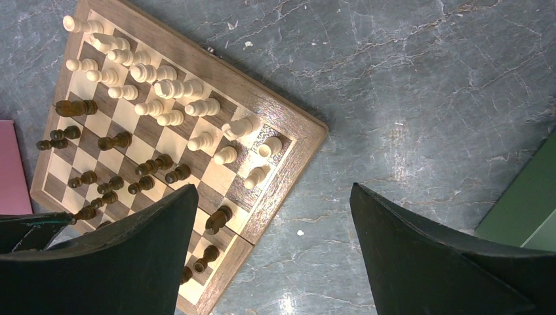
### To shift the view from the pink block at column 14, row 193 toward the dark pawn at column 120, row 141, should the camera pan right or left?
right

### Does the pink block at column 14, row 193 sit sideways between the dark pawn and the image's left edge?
yes

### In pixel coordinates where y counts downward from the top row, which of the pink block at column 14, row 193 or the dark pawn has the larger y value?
the pink block

